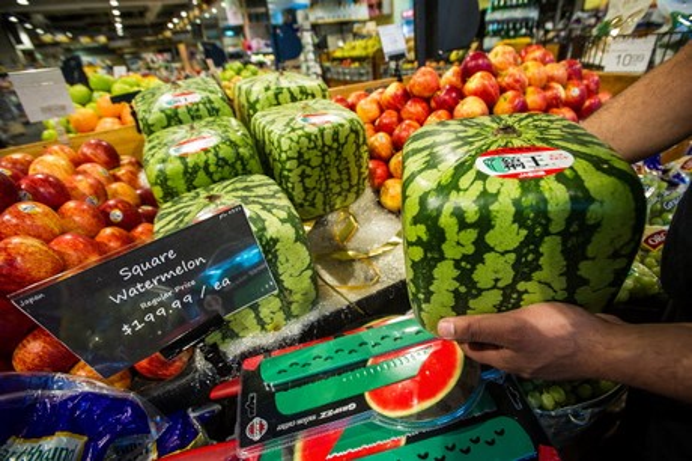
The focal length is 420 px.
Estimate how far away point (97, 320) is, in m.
0.37
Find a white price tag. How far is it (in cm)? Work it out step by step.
Pixel: (42, 94)
Edge pixels: (9, 73), (71, 112)
Size in the image = √((71 − 9)² + (112 − 73)²) = 73 px
Physical size ≈ 15.8 cm
Depth = focal length × physical size ÷ size in the image = 420 × 15.8 ÷ 73 = 90.9 cm
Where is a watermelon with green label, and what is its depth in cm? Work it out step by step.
Pixel: (516, 216)
Edge pixels: (402, 219), (643, 210)
Size in the image = √((643 − 402)² + (219 − 210)²) = 241 px
Physical size ≈ 18.9 cm
Depth = focal length × physical size ÷ size in the image = 420 × 18.9 ÷ 241 = 32.9 cm
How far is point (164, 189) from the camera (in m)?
0.55
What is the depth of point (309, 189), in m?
0.58
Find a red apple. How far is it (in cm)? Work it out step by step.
Pixel: (42, 353)
Edge pixels: (14, 351), (78, 359)
Size in the image = √((78 − 14)² + (359 − 351)²) = 64 px
Physical size ≈ 6.8 cm
Depth = focal length × physical size ÷ size in the image = 420 × 6.8 ÷ 64 = 44.6 cm
